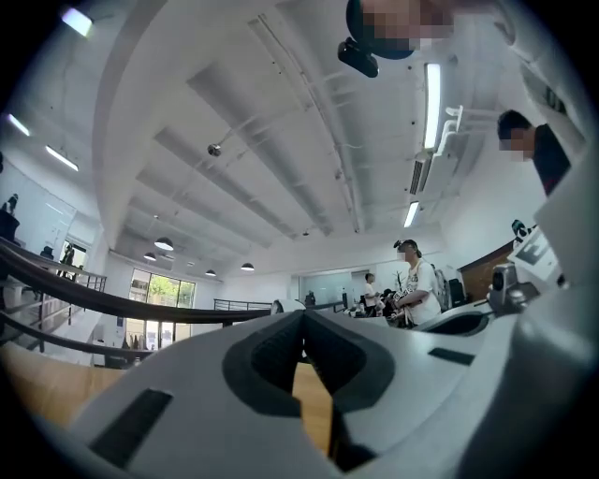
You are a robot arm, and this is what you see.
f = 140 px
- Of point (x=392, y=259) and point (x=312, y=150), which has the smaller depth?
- Point (x=312, y=150)
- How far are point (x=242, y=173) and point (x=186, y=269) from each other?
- 5.6 m
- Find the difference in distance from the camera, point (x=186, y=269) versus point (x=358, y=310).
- 2.9 m
